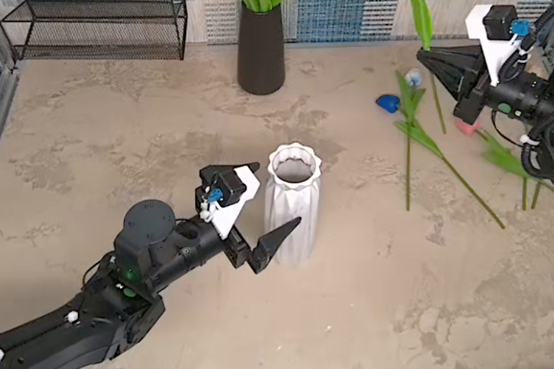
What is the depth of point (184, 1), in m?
1.142
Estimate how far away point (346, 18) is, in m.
1.241
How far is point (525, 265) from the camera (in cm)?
92.5
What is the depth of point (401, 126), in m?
1.087
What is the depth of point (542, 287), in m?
0.897
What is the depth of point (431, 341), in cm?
84.9
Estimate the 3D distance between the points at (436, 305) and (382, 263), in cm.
10.1
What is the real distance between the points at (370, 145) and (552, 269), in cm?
35.8
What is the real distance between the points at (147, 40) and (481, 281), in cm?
81.7
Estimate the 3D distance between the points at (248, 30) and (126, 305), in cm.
57.7
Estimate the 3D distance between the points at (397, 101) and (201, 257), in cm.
57.6
